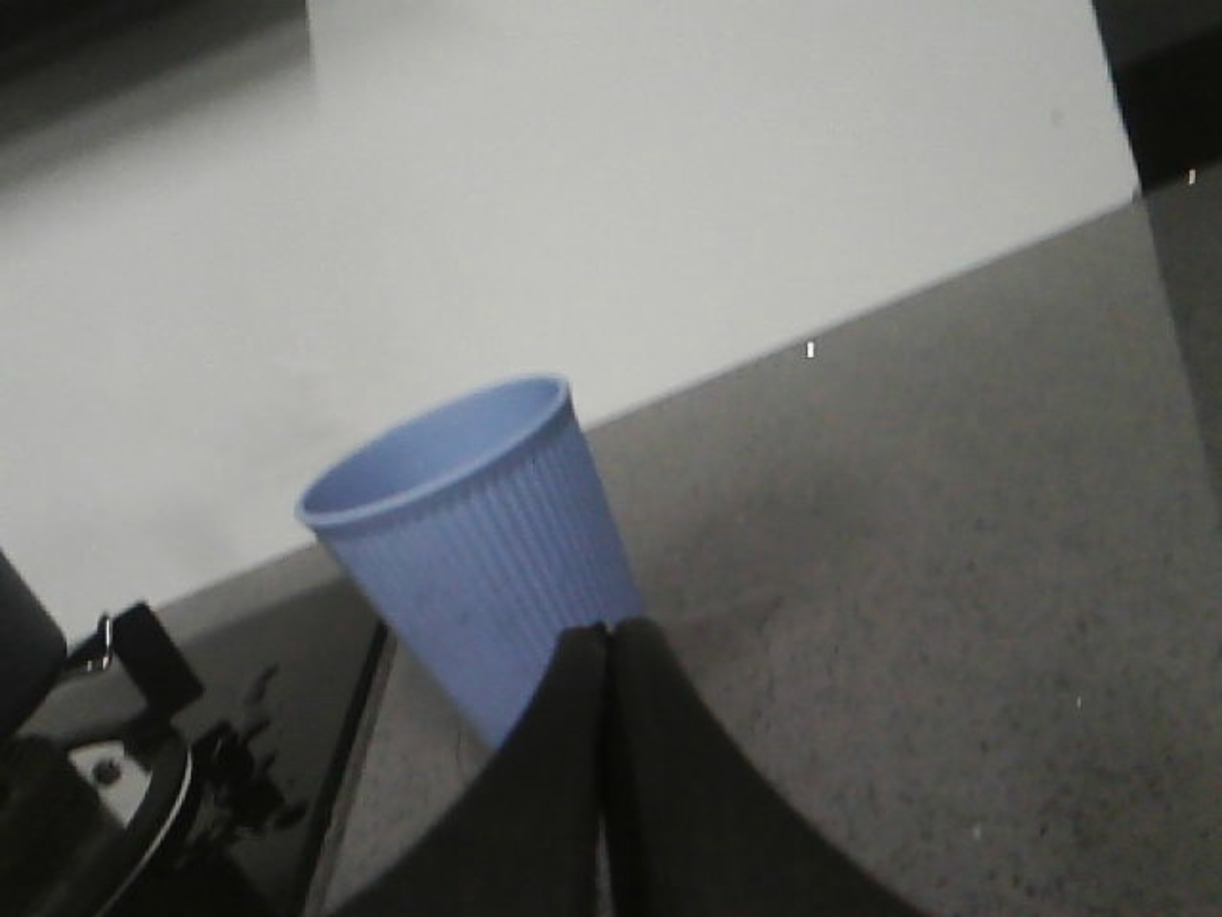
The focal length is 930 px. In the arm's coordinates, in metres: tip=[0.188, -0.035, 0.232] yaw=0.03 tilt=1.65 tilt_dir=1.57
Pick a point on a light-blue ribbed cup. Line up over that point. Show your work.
Light-blue ribbed cup: at (480, 545)
Spot straight below the gripper: below the picture
Gap right in the picture: about -0.041 m
Gap up in the picture: about 0.111 m
Picture right, in the arm's axes = (cos(yaw), sin(yaw)) = (cos(0.03), sin(0.03)) = (1.000, 0.030)
Picture up, in the arm's axes = (-sin(yaw), cos(yaw)) = (-0.030, 1.000)
Move = gap right * picture right + gap up * picture up = -0.041 * (1.000, 0.030) + 0.111 * (-0.030, 1.000) = (-0.044, 0.110) m
Target = tip + move = (0.188, -0.035) + (-0.044, 0.110) = (0.144, 0.075) m
Distance to move = sqrt((-0.044)^2 + 0.110^2) = 0.118 m
Lined up before the move (within 0.02 m)? 0.118 >= 0.02, so no
